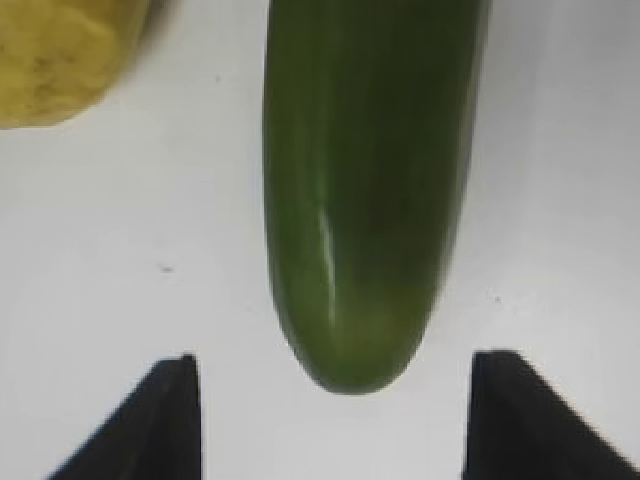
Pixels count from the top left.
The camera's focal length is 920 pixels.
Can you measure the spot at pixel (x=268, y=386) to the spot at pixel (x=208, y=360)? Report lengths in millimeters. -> Around 18mm.
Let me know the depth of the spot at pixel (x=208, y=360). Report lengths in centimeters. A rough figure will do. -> The depth is 26cm.
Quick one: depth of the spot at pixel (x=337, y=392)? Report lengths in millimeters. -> Roughly 217mm.
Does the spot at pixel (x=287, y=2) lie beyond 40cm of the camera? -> no
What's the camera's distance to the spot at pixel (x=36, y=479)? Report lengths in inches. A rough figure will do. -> That's 11in.
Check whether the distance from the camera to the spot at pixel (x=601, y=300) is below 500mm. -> yes
